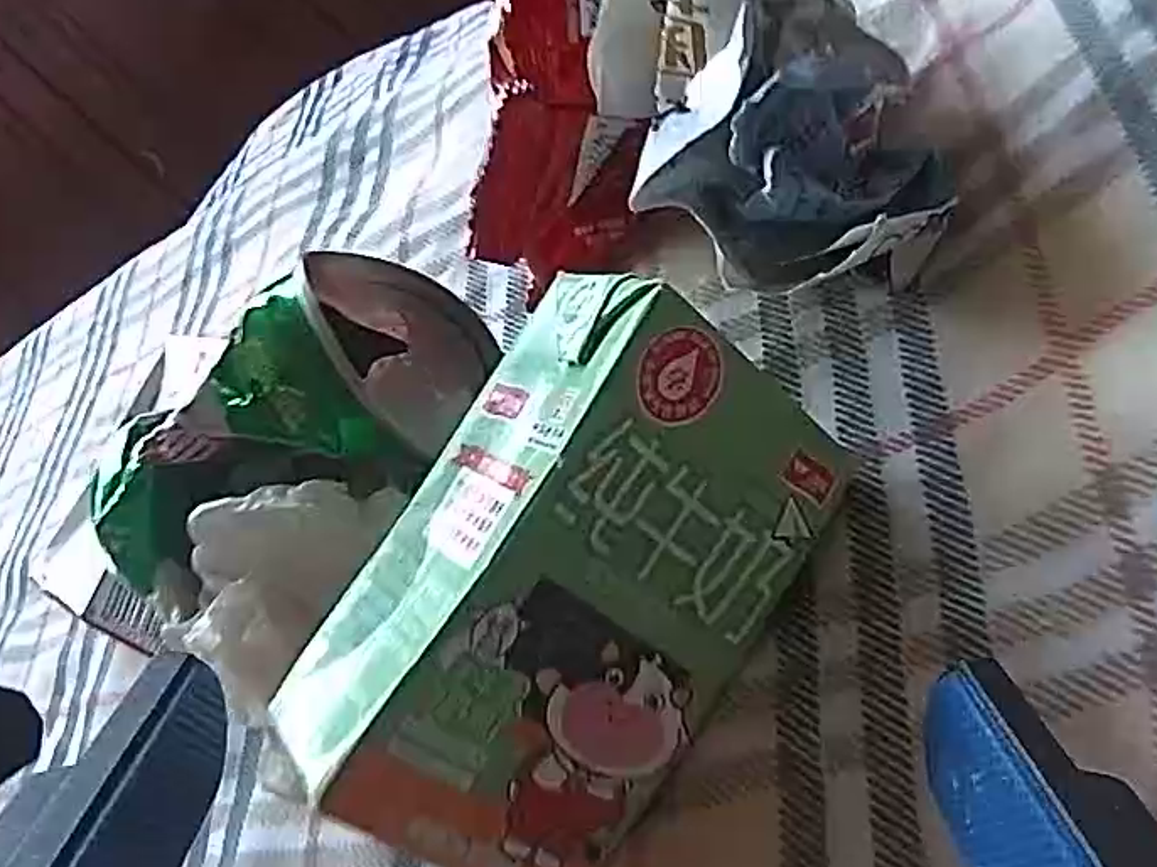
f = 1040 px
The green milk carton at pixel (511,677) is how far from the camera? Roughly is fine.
13 centimetres
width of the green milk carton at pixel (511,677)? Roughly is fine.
5 centimetres
